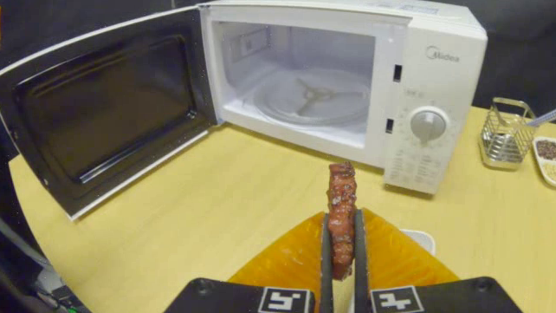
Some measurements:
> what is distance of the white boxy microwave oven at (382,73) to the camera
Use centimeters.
Close to 30 cm.
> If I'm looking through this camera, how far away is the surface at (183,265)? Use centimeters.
About 30 cm.
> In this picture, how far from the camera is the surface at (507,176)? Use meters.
Roughly 0.35 m.
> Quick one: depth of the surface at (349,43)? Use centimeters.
I'd say 55 cm.
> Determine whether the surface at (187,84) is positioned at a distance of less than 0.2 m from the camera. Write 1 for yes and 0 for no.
0
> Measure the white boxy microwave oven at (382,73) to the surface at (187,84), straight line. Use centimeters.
About 31 cm apart.
